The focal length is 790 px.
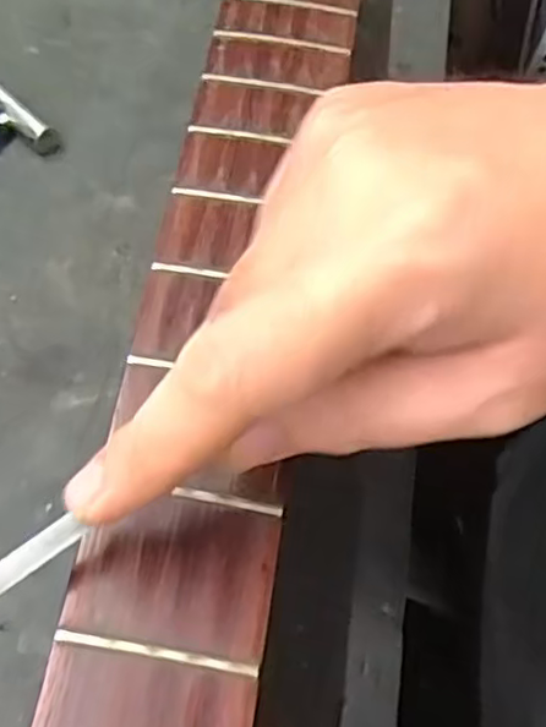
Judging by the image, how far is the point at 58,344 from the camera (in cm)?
28.7

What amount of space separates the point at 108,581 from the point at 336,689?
3.32 inches

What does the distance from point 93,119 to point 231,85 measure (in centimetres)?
7.9

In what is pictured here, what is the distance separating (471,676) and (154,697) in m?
0.234

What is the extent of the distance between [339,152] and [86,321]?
150 millimetres

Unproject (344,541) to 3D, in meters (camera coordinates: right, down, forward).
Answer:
(0.023, 0.058, 0.258)

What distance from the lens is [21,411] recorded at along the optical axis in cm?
27.0

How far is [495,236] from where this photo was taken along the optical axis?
163 millimetres

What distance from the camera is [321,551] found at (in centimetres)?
25.5

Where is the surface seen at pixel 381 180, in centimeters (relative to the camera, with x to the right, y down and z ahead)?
(2.2, -3.7, 16.6)

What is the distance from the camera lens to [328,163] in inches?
6.89

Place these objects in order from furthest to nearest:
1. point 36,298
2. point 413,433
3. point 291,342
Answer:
point 36,298
point 413,433
point 291,342

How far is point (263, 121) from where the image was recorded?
303 mm

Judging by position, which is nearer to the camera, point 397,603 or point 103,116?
point 397,603

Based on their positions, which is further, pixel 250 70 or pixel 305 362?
pixel 250 70

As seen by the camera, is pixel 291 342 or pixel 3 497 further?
pixel 3 497

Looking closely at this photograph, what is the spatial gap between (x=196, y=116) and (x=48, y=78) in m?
0.108

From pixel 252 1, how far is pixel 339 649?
27.1 centimetres

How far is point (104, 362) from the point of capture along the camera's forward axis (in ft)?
0.939

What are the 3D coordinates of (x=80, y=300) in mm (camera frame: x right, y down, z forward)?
(-74, -24, 301)

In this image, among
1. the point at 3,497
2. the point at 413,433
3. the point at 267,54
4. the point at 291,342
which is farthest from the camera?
the point at 267,54

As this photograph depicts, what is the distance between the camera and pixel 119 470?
0.570 feet

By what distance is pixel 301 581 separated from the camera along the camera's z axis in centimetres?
25.0
